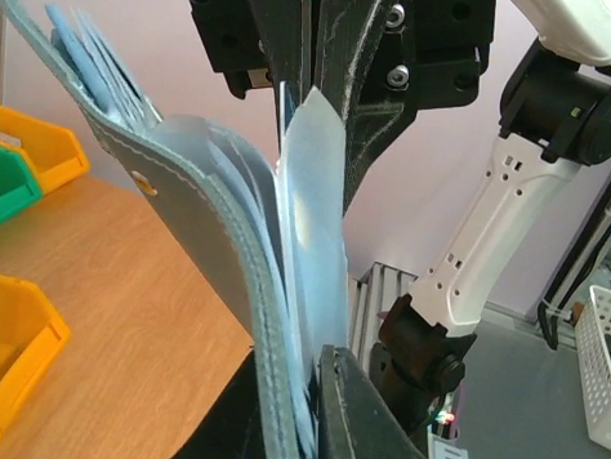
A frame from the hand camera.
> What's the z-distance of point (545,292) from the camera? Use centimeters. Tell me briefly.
I'd say 82.3 cm.
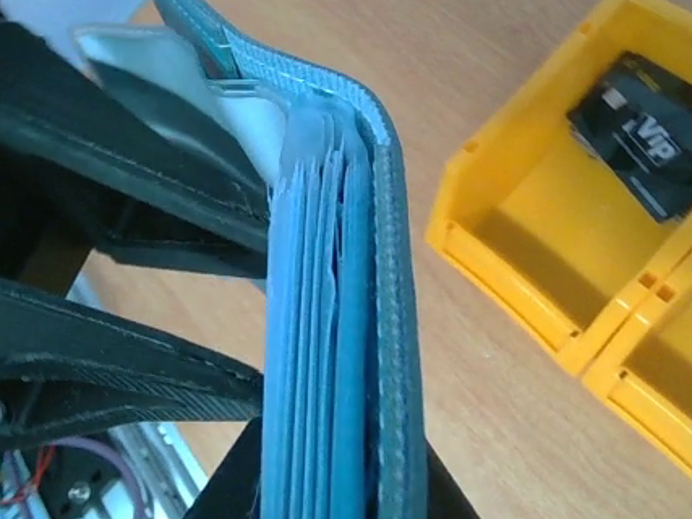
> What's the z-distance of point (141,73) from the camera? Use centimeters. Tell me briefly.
I'd say 12.7 cm.
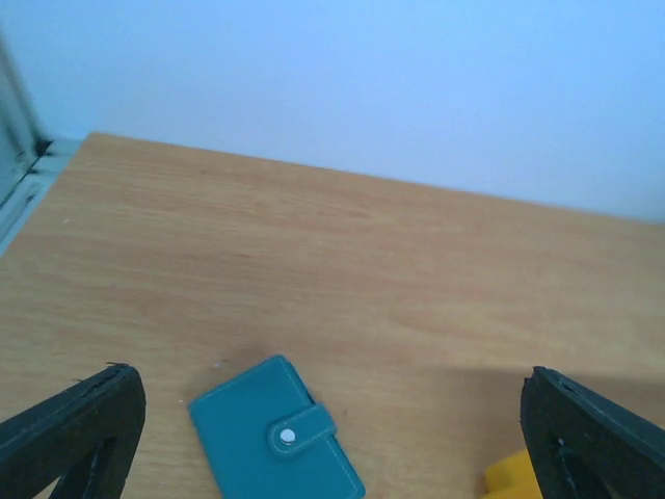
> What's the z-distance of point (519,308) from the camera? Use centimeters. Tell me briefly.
I'd say 38.7 cm.
